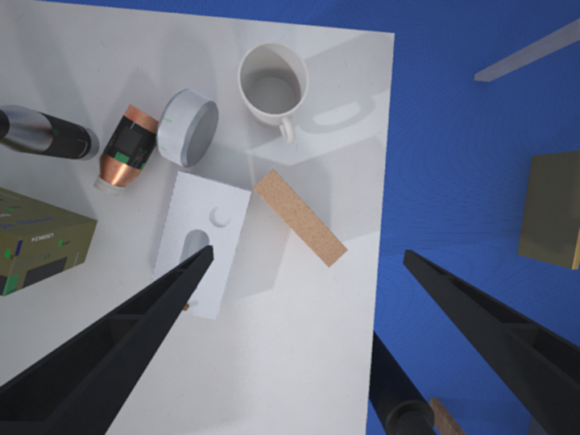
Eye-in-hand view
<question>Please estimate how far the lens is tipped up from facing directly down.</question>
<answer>10 degrees</answer>
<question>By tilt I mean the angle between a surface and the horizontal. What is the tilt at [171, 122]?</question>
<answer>5 degrees</answer>
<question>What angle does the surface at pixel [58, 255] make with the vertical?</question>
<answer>0 degrees</answer>
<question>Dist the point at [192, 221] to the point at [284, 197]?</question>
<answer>0.123 metres</answer>
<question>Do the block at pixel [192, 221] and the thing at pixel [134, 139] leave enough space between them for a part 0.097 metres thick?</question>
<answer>no</answer>
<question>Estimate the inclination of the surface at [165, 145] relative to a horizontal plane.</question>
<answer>42 degrees</answer>
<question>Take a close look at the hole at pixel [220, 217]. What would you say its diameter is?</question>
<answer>0.027 metres</answer>
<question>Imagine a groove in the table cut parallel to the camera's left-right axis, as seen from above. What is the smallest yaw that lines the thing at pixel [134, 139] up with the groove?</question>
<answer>58 degrees</answer>
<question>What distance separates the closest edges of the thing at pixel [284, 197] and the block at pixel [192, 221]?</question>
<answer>0.006 metres</answer>
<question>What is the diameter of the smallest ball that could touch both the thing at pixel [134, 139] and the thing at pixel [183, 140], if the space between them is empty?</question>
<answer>0.019 metres</answer>
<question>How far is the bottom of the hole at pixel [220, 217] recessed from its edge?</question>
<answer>0.003 metres</answer>
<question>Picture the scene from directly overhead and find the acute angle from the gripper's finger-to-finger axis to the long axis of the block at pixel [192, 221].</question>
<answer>75 degrees</answer>
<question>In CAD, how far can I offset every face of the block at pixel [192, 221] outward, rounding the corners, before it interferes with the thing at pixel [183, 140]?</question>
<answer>0.006 metres</answer>
